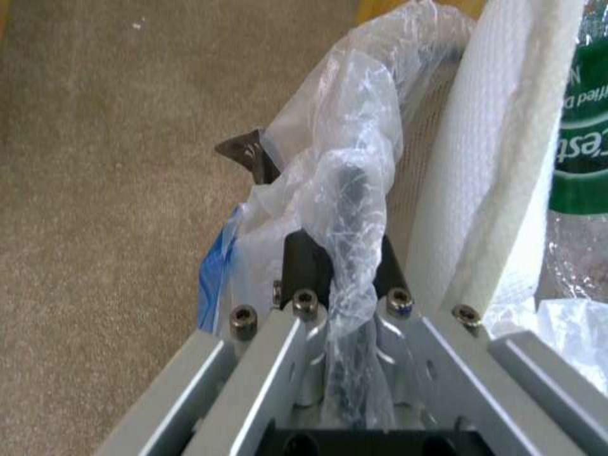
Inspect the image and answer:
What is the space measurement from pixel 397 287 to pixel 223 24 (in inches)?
23.14

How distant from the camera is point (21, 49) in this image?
0.418 metres

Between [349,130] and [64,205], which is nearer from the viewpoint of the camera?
[349,130]

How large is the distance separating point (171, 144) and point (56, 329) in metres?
0.222

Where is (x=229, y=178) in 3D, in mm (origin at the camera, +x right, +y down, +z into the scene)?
(-111, -56, 461)

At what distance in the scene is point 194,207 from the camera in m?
0.423

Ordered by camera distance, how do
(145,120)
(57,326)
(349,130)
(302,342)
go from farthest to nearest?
(145,120) > (57,326) > (349,130) > (302,342)

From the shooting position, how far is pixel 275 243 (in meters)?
0.148

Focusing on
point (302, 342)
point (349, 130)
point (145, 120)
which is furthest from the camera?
point (145, 120)

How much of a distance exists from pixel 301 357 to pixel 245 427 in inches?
1.21

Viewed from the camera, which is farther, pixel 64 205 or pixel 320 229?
pixel 64 205

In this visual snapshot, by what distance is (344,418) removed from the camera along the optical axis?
0.097 m

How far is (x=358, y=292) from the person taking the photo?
0.103 metres

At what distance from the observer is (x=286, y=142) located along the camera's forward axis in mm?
173

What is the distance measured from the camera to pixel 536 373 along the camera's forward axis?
0.243ft

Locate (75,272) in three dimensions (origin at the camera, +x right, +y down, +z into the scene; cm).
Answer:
(-25.8, 3.7, 34.6)

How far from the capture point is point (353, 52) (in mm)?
138

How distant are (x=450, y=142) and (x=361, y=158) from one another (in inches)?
1.59

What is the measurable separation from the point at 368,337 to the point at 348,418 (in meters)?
0.020

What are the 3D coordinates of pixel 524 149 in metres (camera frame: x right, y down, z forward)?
(0.074, -0.020, 0.104)

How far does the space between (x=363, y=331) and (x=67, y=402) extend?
0.342 meters

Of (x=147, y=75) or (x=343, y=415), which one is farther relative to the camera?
(x=147, y=75)

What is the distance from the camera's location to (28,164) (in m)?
0.369
